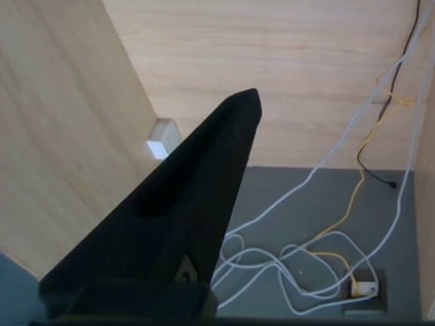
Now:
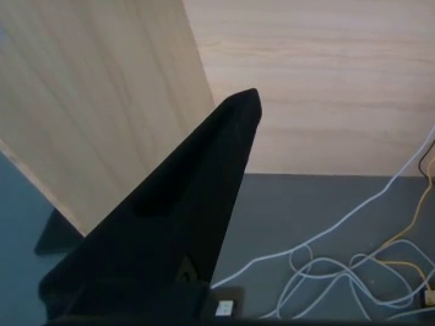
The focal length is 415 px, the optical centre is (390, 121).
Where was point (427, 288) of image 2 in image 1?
[352, 279]
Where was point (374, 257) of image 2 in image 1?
[305, 248]
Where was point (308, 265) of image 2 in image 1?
[238, 255]
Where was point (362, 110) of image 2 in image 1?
[292, 101]
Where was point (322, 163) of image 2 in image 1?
[263, 154]
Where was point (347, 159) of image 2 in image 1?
[286, 150]
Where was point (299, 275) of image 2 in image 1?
[228, 264]
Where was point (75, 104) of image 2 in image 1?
out of view
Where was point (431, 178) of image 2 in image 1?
[374, 170]
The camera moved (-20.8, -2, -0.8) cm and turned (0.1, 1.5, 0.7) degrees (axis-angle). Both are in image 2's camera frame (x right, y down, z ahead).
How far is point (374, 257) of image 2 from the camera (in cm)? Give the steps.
Match in image 1: (305, 248)
Lens distortion: small
Without the rotation = (305, 248) rotated by (-0.1, -1.5, -0.7) degrees = (295, 251)
Parallax in x = 295 - 374 = -79 px
Pixels from centre = 295 - 390 = -95 px
Depth = (focal length * move right - pixels from centre * move ahead) / parallax = (415 * (-20.8) - (-95) * (-0.8)) / (-79) = (-8632 - 76) / (-79) = -8708 / (-79) = 110.2 cm
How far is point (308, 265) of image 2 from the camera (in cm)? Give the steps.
Match in image 1: (238, 255)
Lens distortion: small
Without the rotation = (238, 255) rotated by (-0.1, -1.5, -0.7) degrees = (227, 259)
Parallax in x = 227 - 308 = -81 px
Pixels from centre = 227 - 390 = -163 px
Depth = (focal length * move right - pixels from centre * move ahead) / parallax = (415 * (-20.8) - (-163) * (-0.8)) / (-81) = (-8632 - 130.4) / (-81) = -8762.4 / (-81) = 108.2 cm
